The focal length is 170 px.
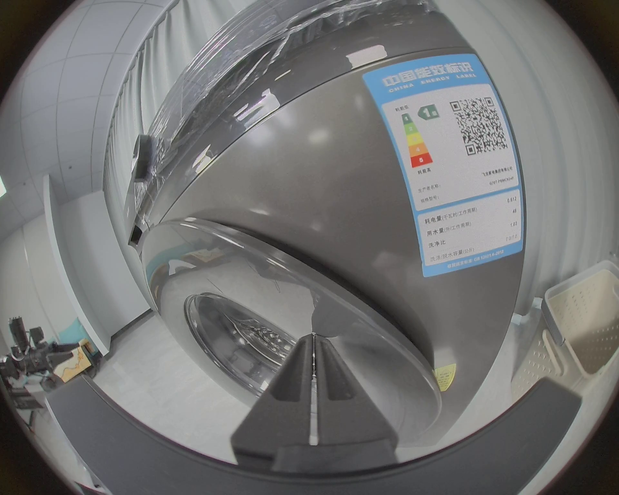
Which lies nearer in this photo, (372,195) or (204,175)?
(372,195)

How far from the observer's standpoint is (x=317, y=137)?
7.3 centimetres

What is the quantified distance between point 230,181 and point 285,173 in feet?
0.134

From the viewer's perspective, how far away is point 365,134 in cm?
6.6

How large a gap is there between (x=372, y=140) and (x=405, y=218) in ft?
0.131

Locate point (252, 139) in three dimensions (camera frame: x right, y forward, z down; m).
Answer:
(-0.033, 0.084, -0.062)

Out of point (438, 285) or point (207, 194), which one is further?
point (207, 194)

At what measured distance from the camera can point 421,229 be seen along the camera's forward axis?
0.238 feet

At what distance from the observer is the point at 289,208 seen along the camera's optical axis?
0.093 m

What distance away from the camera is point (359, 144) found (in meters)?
0.069

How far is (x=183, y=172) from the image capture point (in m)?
0.109

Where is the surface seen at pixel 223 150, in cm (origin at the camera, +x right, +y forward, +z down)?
(-5.5, 9.1, -6.2)

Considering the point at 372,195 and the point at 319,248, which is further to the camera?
the point at 319,248

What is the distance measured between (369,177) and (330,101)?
4.2cm

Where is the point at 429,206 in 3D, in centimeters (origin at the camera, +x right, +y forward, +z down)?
(5.7, 6.7, -1.9)

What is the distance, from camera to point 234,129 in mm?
83

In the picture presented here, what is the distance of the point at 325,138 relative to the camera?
7.3cm

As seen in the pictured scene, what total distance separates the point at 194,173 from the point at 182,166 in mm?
17

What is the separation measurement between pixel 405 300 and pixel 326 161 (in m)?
0.089

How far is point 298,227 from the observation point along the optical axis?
0.096m

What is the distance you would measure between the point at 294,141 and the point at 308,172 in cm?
1.8
